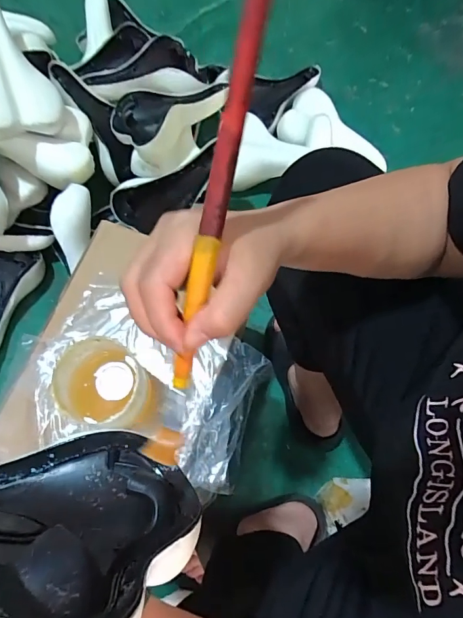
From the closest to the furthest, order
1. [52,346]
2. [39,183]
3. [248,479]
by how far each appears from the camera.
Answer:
[52,346]
[248,479]
[39,183]

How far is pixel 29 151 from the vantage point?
28.22 inches

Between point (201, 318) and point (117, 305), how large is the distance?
0.332m

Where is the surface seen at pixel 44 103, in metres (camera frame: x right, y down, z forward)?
(-0.330, -0.355, 0.696)

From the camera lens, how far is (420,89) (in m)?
1.057

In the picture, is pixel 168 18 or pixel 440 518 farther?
pixel 168 18

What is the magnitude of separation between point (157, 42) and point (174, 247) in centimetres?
90.7

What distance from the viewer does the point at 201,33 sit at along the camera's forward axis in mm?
1137

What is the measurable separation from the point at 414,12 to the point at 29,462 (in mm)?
1464

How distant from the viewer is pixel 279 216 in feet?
0.886

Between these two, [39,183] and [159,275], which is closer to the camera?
[159,275]

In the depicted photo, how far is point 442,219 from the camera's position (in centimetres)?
32.5

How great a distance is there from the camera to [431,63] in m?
1.092

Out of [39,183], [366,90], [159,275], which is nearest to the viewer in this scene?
[159,275]

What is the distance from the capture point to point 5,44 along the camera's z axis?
625 mm

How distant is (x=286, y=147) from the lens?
0.839 m

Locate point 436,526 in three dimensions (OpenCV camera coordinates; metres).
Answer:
(0.116, 0.126, 0.221)

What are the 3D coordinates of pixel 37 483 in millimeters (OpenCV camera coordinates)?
(-129, 116, 245)

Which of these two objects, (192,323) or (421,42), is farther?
(421,42)

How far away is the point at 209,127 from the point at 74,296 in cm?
54.8

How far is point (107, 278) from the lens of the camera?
54.2 cm

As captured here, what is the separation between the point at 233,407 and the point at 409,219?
0.297 m

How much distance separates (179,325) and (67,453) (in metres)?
0.126
